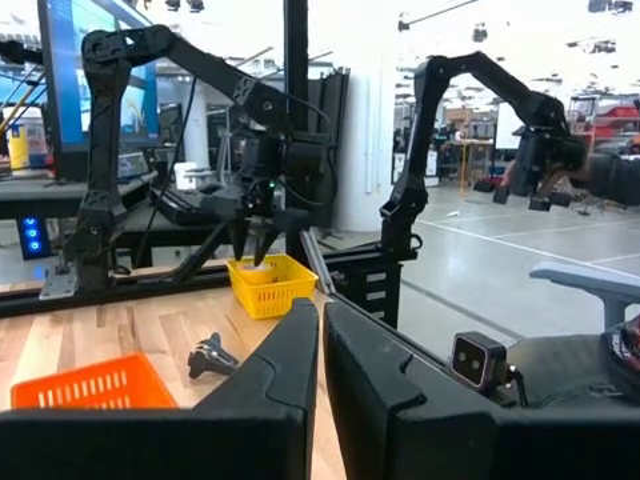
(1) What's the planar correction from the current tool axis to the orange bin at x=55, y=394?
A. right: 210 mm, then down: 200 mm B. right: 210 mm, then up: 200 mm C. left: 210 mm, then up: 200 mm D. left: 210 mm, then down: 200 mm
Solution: D.
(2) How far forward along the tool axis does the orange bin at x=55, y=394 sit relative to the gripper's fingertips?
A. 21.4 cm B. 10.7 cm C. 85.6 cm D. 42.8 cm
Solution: A.
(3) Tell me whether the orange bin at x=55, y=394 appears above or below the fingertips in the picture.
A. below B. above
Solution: A.
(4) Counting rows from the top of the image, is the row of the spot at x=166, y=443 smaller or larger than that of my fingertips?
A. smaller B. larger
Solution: B.
